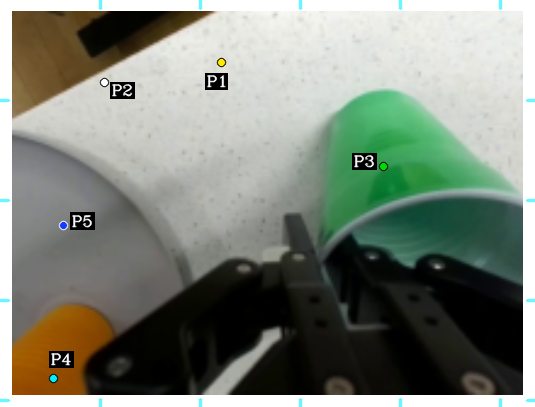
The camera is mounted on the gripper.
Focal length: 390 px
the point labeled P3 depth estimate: 15.0 cm
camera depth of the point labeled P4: 21.5 cm
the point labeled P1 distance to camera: 24.5 cm
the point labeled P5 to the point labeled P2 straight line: 10.5 cm
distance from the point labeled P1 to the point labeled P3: 14.1 cm
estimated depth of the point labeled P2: 24.9 cm
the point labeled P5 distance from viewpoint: 27.2 cm
